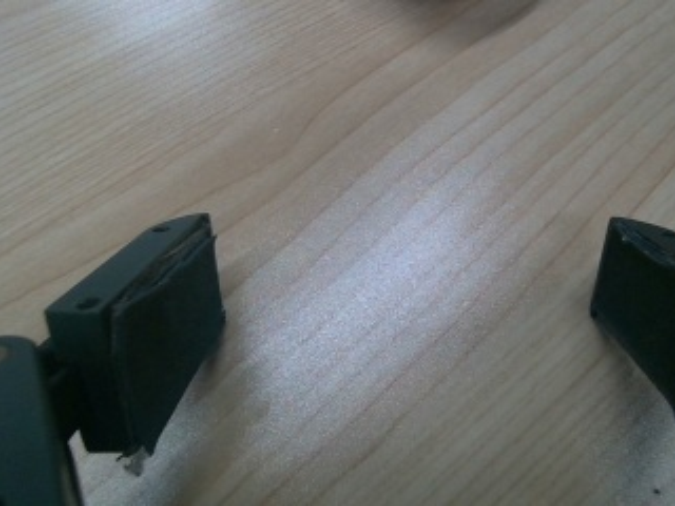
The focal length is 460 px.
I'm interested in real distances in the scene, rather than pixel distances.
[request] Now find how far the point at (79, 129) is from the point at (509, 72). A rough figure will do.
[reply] approximately 12 cm
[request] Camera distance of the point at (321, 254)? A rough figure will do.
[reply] approximately 11 cm
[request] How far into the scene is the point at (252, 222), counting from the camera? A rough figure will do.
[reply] approximately 11 cm
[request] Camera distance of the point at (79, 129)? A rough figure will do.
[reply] approximately 13 cm
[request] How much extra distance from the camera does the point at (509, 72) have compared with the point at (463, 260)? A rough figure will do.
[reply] approximately 2 cm
